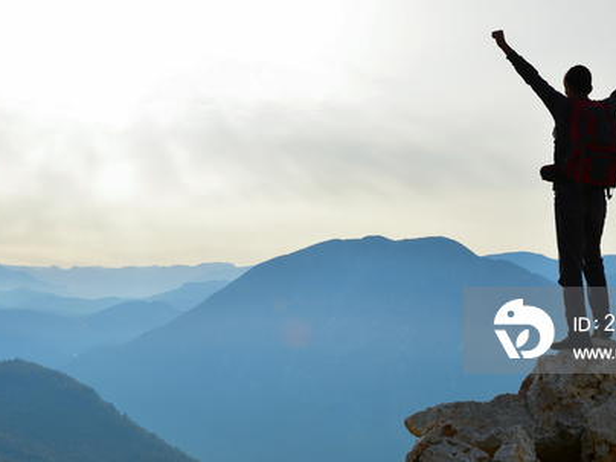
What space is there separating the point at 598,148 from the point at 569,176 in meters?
0.59

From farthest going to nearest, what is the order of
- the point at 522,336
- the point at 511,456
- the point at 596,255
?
the point at 522,336, the point at 596,255, the point at 511,456

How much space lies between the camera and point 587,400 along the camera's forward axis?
12186mm

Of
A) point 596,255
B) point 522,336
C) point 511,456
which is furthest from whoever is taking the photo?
point 522,336

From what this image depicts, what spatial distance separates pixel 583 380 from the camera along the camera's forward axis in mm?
12226

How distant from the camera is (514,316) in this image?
14.9 metres

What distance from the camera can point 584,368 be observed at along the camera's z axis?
40.3 ft

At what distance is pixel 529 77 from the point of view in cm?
1212

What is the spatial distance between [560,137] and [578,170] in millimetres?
646

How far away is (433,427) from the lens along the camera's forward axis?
1222 centimetres

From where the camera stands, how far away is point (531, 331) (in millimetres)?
15071

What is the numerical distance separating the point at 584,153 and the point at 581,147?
11 cm

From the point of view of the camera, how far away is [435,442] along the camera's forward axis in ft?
36.8

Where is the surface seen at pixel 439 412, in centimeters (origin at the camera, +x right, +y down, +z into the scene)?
(241, 334, 1359)

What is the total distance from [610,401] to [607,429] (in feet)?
1.89

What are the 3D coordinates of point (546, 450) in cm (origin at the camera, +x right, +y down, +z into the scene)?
(383, 355, 1214)

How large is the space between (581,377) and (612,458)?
1291mm

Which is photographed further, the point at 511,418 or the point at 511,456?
the point at 511,418

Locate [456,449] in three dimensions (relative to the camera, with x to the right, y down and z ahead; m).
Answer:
(2.20, 3.25, 11.03)

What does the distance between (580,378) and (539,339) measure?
110 inches

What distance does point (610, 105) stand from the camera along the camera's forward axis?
12106mm

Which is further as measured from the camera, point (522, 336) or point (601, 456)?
point (522, 336)

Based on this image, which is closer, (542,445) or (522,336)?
(542,445)
